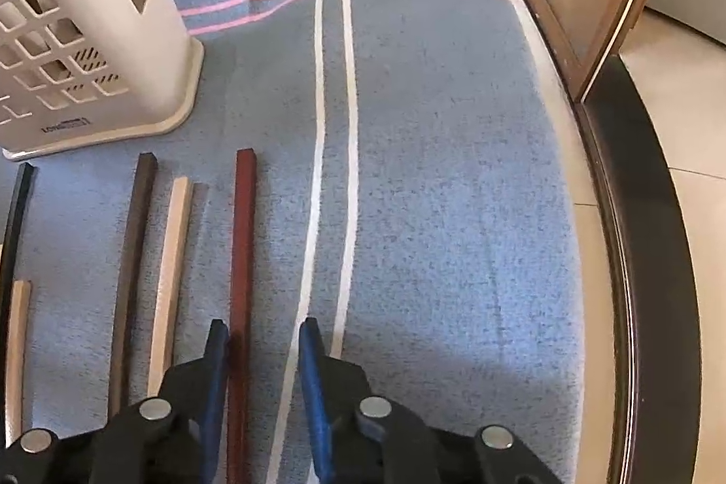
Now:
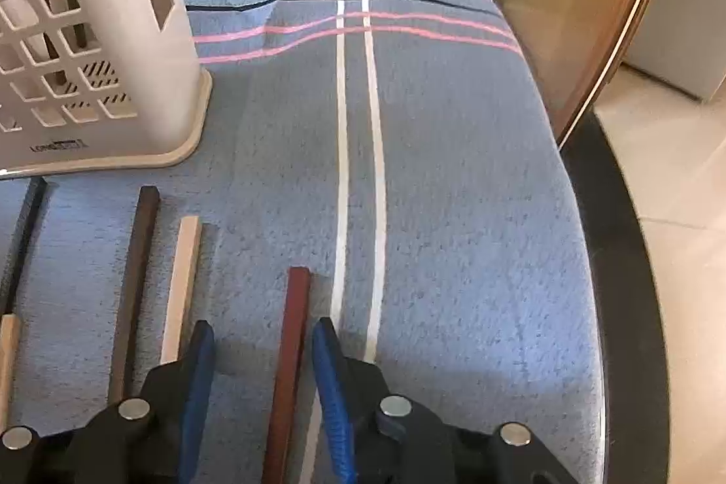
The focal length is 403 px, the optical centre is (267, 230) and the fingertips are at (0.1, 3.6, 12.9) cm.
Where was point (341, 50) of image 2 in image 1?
[319, 9]
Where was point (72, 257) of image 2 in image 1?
[81, 223]
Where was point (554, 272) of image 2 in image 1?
[531, 216]
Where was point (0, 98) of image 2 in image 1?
[7, 90]
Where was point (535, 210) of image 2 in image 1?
[512, 154]
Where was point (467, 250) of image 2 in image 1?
[439, 194]
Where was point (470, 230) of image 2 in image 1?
[442, 175]
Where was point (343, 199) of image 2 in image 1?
[319, 151]
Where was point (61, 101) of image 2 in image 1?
[61, 86]
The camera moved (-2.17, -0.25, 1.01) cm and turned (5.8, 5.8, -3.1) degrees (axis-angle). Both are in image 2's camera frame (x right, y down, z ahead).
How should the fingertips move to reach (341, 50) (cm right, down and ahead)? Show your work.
Same point in image 1: (319, 9)
Lens distortion: noticeable, but triangulation still works here
Without the rotation = (319, 9) rotated by (-5.8, -5.8, 3.1) degrees = (287, 63)
Parallax in x = 287 - 341 = -54 px
Pixels from centre = 287 - 267 = 20 px
Depth = (focal length · move right - pixels from centre · move ahead) / parallax = (403 · (-2.17) - 20 · 1.01) / (-54) = (-874.51 - 20.2) / (-54) = -894.71 / (-54) = 16.6 cm
Right of the camera ≈ 3.3 cm
Down from the camera ≈ -8.1 cm
Offset = (right, down, depth) - fingertips = (3.3, -8.1, 16.6) - (0.1, 3.6, 12.9) = (3.2, -11.7, 3.7) cm
Between the fingers? no
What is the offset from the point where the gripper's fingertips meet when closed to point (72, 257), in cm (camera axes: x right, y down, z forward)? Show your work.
Same point in image 1: (81, 223)
Lens distortion: noticeable, but triangulation still works here
Without the rotation = (81, 223) rotated by (-5.8, -5.8, 3.1) degrees = (28, 253)
Parallax in x = 28 - 72 = -44 px
Pixels from centre = 28 - 267 = -239 px
Depth = (focal length · move right - pixels from centre · move ahead) / parallax = (403 · (-2.17) - (-239) · 1.01) / (-44) = (-874.51 - (-241.39)) / (-44) = -633.12 / (-44) = 14.4 cm
Right of the camera ≈ -7.6 cm
Down from the camera ≈ 1.0 cm
Offset = (right, down, depth) - fingertips = (-7.6, 1.0, 14.4) - (0.1, 3.6, 12.9) = (-7.7, -2.6, 1.5) cm
Between the fingers? no
